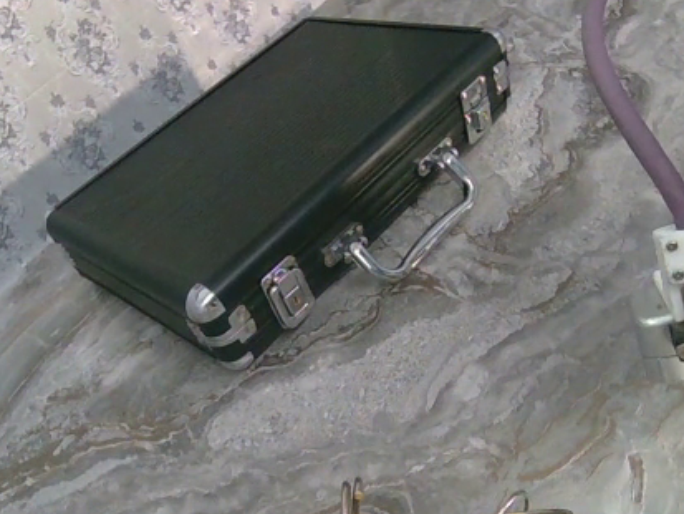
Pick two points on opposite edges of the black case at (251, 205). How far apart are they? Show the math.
Actual span ~ 30.4 cm
Edge pixels: (131, 303), (469, 28)
Apparent span = sqrt((469 - 131)**2 + (303 - 28)**2) = 436 px
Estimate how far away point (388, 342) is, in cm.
37.5
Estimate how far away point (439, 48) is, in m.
0.453
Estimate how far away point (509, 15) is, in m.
0.595
